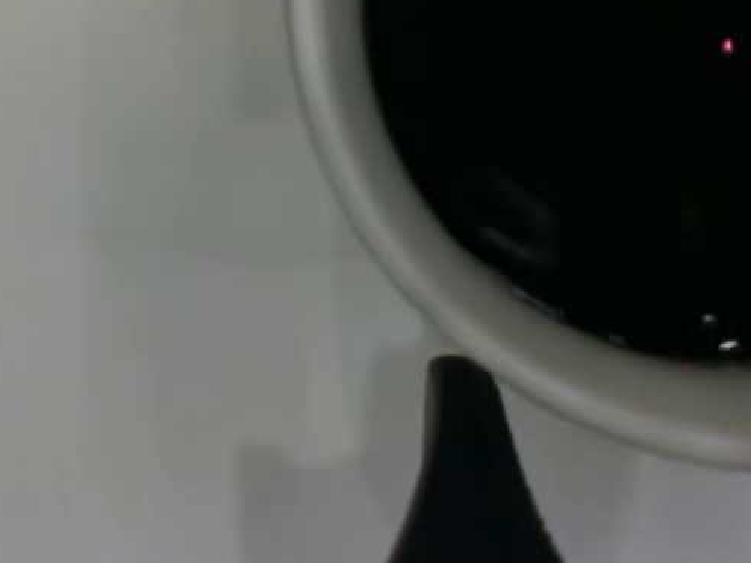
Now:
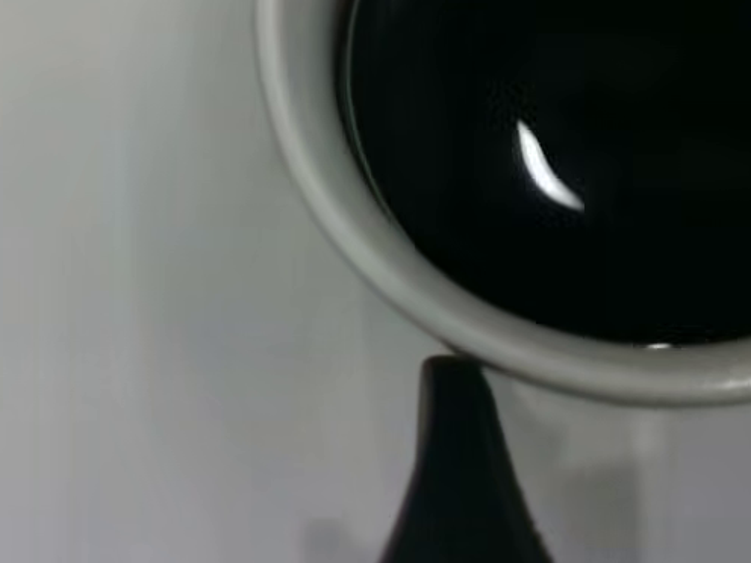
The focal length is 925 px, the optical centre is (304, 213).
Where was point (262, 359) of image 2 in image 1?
out of view
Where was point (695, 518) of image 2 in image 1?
out of view
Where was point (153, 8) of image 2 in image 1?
out of view
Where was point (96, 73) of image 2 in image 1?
out of view
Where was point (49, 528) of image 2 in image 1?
out of view
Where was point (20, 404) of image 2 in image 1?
out of view
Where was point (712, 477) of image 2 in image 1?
out of view
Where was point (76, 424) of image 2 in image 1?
out of view
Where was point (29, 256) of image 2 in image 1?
out of view
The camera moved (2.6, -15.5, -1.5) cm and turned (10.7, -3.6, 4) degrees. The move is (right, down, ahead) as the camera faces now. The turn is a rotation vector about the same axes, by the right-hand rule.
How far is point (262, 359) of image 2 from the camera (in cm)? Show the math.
Match in image 1: out of view, so can't triangulate
Estimated depth ~ 20.8 cm
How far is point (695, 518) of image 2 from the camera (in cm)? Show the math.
Match in image 1: out of view, so can't triangulate
Estimated depth ~ 17.9 cm
